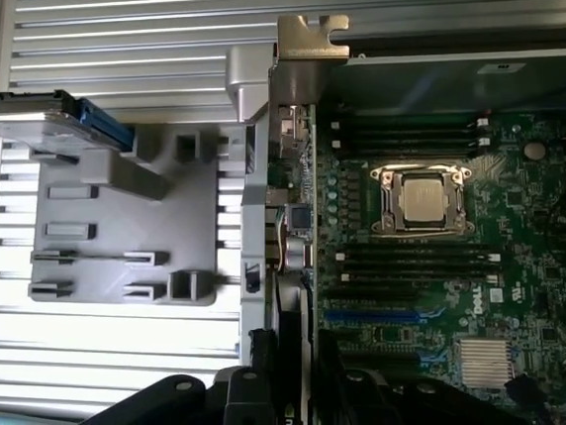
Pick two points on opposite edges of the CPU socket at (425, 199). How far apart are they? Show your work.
Real size: about 8.1 cm
Edges: (381, 201), (462, 198)
Apparent size = sqrt((462 - 381)^2 + (201 - 198)^2) = 81 px
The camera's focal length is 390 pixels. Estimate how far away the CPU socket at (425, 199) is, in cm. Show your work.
Depth = focal length * real size / apparent size = 390 * 8.1 / 81 = 39.0 cm
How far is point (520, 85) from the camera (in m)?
0.327
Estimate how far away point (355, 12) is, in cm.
45.8
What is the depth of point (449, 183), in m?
0.395
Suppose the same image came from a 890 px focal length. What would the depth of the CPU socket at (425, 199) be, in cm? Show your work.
Depth = focal length * real size / apparent size = 890 * 8.1 / 81 = 89.0 cm
